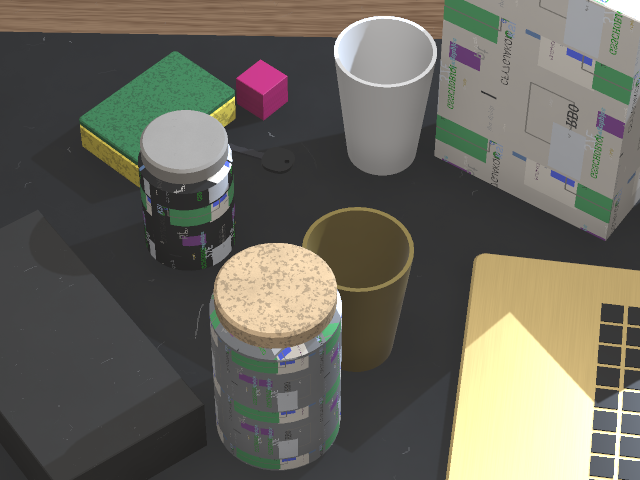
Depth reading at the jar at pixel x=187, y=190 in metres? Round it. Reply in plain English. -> Estimated at 1.4 meters.
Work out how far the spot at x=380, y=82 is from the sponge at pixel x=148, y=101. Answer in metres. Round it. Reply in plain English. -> Approximately 0.2 meters.
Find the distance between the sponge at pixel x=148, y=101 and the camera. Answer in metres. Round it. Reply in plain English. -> The sponge at pixel x=148, y=101 sits about 1.5 meters away.
